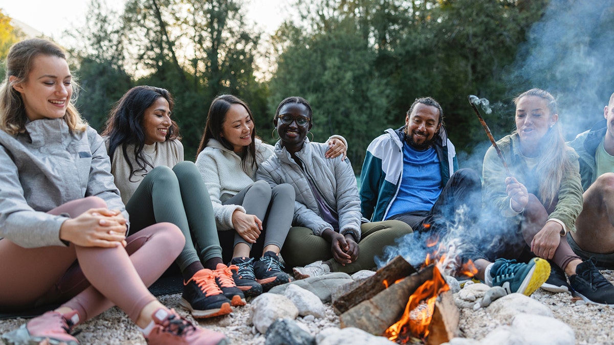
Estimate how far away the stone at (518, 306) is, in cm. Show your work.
Edges: (487, 312), (543, 304)
Actual size ≈ 24.8 cm
Apparent size = √((543 - 487)² + (312 - 304)²) = 57 px
Focal length ≈ 480 px
Distance from the camera = focal length · actual size / apparent size = 480 · 24.8 / 57 = 208.8 cm
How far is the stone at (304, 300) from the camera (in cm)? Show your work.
Edges: (291, 283), (318, 318)
Actual size ≈ 19.9 cm
Apparent size = √((318 - 291)² + (318 - 283)²) = 44 px
Distance from the camera = focal length · actual size / apparent size = 480 · 19.9 / 44 = 217.1 cm
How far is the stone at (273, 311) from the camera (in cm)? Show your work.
Edges: (251, 322), (292, 302)
Actual size ≈ 19.9 cm
Apparent size = √((292 - 251)² + (322 - 302)²) = 46 px
Distance from the camera = focal length · actual size / apparent size = 480 · 19.9 / 46 = 207.7 cm
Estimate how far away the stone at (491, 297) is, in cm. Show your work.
Edges: (480, 303), (504, 288)
Actual size ≈ 13.5 cm
Apparent size = √((504 - 480)² + (303 - 288)²) = 28 px
Distance from the camera = focal length · actual size / apparent size = 480 · 13.5 / 28 = 231.4 cm
